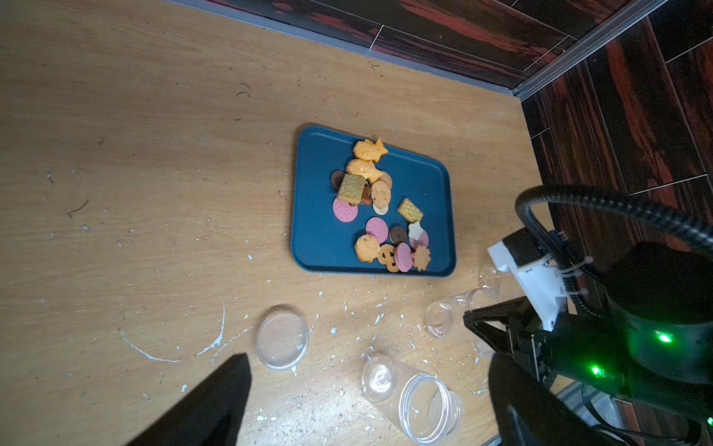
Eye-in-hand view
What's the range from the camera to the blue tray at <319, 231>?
15 in

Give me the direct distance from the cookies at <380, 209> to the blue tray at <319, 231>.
5 in

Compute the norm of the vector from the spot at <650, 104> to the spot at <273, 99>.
31 in

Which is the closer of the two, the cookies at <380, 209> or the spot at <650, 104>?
The cookies at <380, 209>

